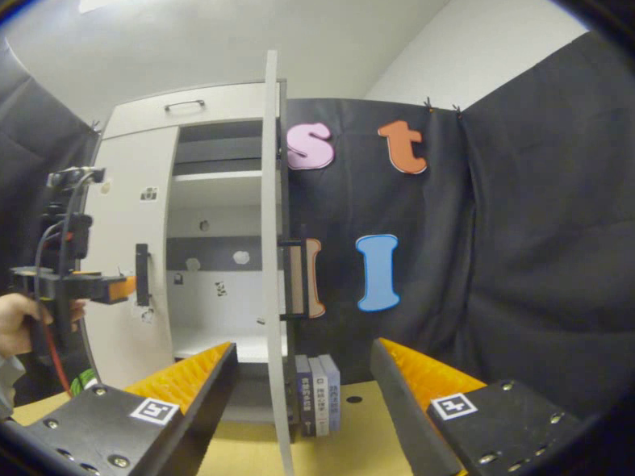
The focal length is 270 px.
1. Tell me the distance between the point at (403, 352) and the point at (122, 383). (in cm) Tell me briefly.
Roughly 66.5 cm.
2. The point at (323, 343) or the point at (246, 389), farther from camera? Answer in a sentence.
I'd go with the point at (323, 343).
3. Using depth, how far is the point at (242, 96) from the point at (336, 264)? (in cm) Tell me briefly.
Best guess: 67.7 cm.
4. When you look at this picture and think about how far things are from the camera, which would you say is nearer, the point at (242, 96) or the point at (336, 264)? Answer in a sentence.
The point at (242, 96) is the nearer one.
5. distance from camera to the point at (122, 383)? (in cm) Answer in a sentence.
Its depth is about 39.1 cm.
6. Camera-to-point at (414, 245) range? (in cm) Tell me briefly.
Somewhere near 98.1 cm.
